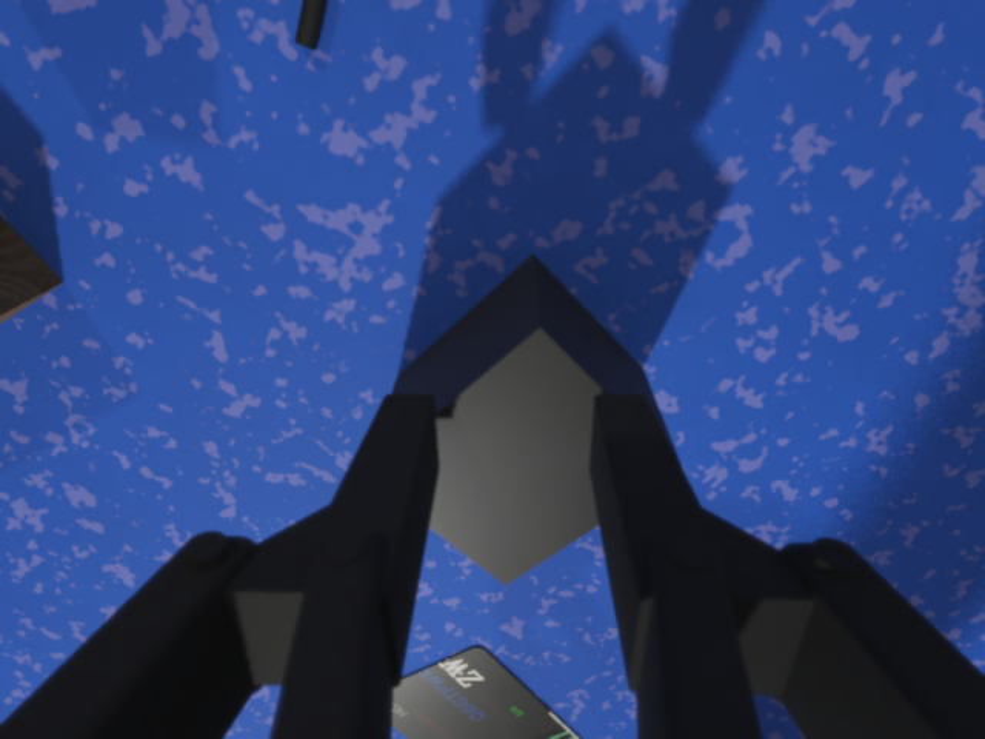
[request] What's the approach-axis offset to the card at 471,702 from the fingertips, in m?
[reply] 0.045 m.
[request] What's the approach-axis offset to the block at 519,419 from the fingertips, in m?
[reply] 0.006 m.
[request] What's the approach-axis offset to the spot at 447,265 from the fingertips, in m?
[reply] 0.046 m.
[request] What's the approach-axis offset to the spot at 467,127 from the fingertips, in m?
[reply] 0.046 m.
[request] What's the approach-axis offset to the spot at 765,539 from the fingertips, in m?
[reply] 0.046 m.
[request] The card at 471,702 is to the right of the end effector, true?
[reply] Nope.
